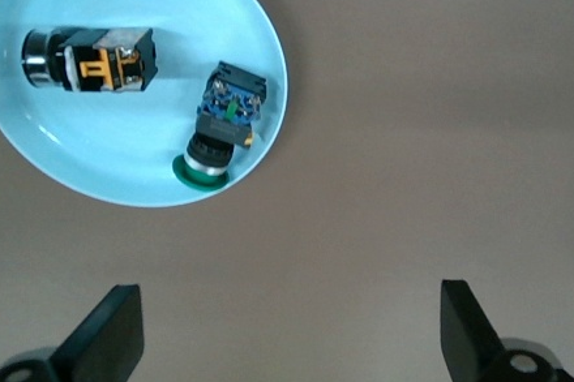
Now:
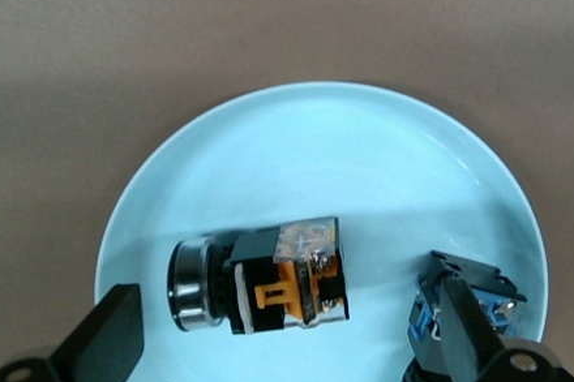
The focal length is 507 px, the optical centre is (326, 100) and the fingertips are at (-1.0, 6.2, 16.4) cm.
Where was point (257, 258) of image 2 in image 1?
[84, 45]
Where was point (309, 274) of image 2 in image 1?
[117, 59]
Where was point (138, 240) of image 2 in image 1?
[8, 24]
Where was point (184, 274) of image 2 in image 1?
[33, 50]
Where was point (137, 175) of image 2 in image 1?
out of view
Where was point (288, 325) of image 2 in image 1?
[104, 90]
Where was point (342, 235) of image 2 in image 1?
[155, 41]
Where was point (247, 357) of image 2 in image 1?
[86, 113]
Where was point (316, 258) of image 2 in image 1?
[122, 50]
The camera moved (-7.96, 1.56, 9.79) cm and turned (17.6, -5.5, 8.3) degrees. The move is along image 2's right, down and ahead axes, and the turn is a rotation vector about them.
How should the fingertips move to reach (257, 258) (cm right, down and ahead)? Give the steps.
Match in image 1: (84, 45)
Lens distortion: small
With the camera's turn undone = (84, 45) rotated by (-17.6, 5.5, -8.3) degrees = (142, 233)
Disparity in x = 142 - 257 = -115 px
Pixels from centre = 142 - 326 = -184 px
Depth = (focal length * move right - pixels from centre * move ahead) / disparity = (507 * (-7.96) - (-184) * 9.79) / (-115) = (-4035.72 - (-1801.36)) / (-115) = -2234.36 / (-115) = 19.4 cm
Right of the camera = (x - centre x) * depth / focal length = (257 - 326) * 19.4 / 507 = -2.6 cm
Down from the camera = (y - centre y) * depth / focal length = (258 - 100) * 19.4 / 507 = 6.0 cm
Offset = (right, down, depth) - fingertips = (-2.6, 6.0, 19.4) - (-1.0, 6.2, 16.4) = (-1.6, -0.2, 3.0) cm
Would closing now pinch that exact spot? no
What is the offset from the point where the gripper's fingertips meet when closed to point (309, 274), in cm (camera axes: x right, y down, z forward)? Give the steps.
Match in image 1: (117, 59)
Lens distortion: small
With the camera's turn undone = (117, 59) rotated by (-17.6, 5.5, -8.3) degrees = (174, 243)
Disparity in x = 174 - 309 = -135 px
Pixels from centre = 174 - 326 = -152 px
Depth = (focal length * move right - pixels from centre * move ahead) / disparity = (507 * (-7.96) - (-152) * 9.79) / (-135) = (-4035.72 - (-1488.08)) / (-135) = -2547.64 / (-135) = 18.9 cm
Right of the camera = (x - centre x) * depth / focal length = (309 - 326) * 18.9 / 507 = -0.6 cm
Down from the camera = (y - centre y) * depth / focal length = (274 - 100) * 18.9 / 507 = 6.5 cm
Offset = (right, down, depth) - fingertips = (-0.6, 6.5, 18.9) - (-1.0, 6.2, 16.4) = (0.4, 0.3, 2.5) cm
Would closing now pinch that exact spot? no
